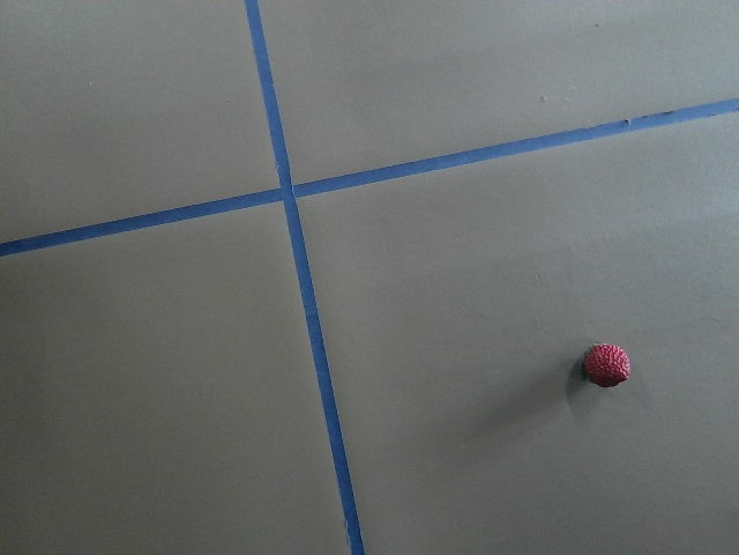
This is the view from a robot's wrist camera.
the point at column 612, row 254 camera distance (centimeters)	40
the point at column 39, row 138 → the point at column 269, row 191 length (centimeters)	18
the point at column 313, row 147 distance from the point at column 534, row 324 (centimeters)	21
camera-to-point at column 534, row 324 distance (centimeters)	40
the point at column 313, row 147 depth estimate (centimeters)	41
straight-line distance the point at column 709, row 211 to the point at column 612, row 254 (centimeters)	8
